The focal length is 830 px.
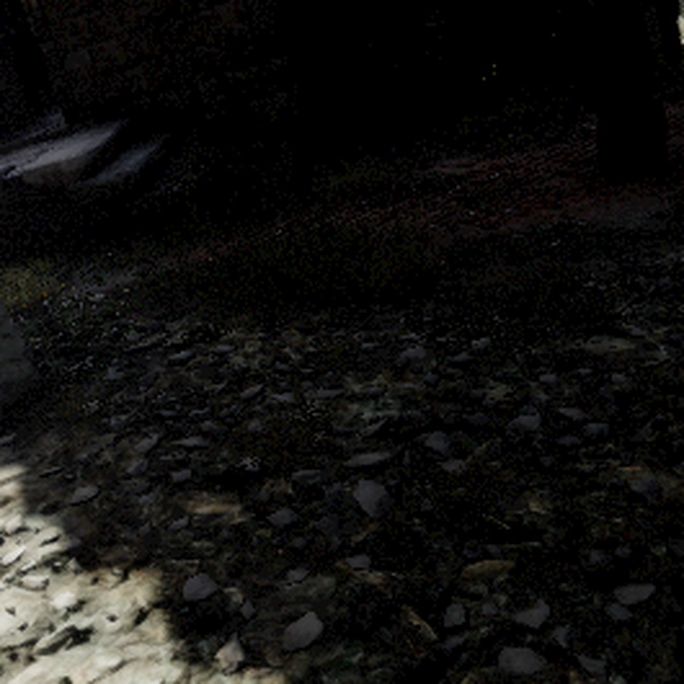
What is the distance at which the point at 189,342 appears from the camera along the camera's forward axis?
5.27m

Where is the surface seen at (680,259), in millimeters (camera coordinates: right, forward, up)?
(1955, 5297, 489)

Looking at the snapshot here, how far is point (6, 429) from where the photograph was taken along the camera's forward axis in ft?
15.1

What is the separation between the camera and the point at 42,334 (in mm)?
6099

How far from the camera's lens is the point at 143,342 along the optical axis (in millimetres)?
5640

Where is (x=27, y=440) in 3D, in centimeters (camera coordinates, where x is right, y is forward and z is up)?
(-178, 441, -56)

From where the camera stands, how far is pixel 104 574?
3.14m

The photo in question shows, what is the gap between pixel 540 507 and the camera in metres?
3.19

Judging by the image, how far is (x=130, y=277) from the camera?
24.6 feet

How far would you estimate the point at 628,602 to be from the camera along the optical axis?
265 centimetres

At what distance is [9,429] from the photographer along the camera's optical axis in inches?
181
